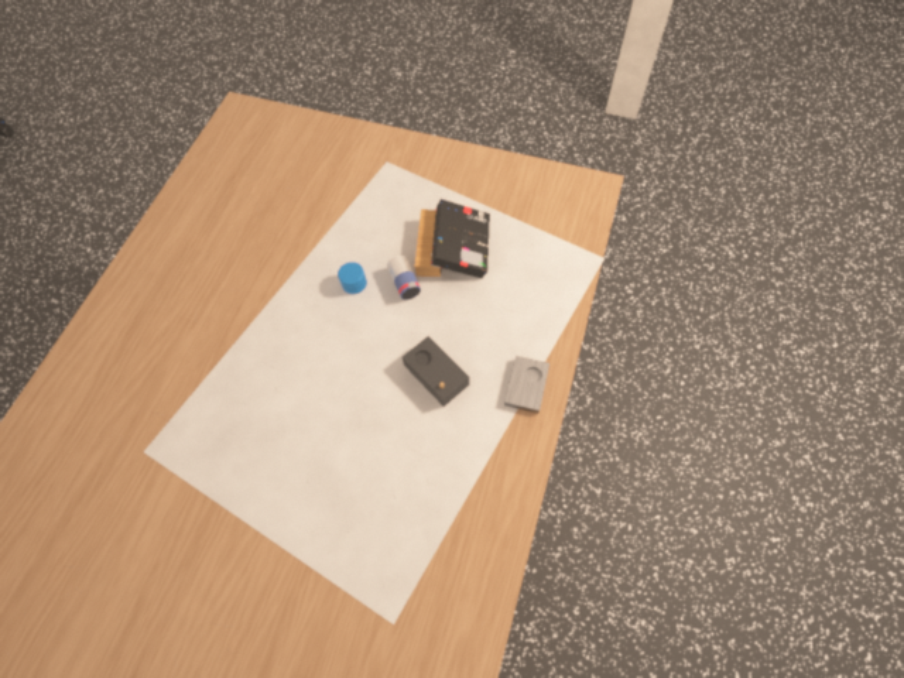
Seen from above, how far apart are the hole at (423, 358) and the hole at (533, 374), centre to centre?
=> roughly 15cm
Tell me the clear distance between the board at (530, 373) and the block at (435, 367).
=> roughly 5cm
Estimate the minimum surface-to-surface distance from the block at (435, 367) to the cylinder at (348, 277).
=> roughly 14cm
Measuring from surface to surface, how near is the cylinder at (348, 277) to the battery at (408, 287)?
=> roughly 4cm
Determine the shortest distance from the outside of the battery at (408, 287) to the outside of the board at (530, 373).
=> roughly 18cm
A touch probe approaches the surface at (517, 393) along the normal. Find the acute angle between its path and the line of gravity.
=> roughly 0 deg
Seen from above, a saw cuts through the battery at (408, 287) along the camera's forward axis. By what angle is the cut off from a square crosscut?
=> roughly 67 deg
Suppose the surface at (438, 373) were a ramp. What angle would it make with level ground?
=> roughly 0 deg
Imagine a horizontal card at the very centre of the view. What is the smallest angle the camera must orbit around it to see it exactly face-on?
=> roughly 27 deg
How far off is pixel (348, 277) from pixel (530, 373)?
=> roughly 30cm
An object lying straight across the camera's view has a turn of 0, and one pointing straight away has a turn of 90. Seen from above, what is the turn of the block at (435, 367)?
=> roughly 48 deg
